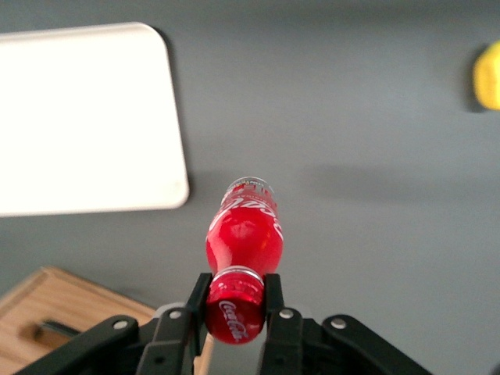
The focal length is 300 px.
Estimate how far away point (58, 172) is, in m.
0.469
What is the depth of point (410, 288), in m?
0.526
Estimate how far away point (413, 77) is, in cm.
41.1
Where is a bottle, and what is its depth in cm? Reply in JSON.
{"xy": [244, 236], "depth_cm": 16.0}
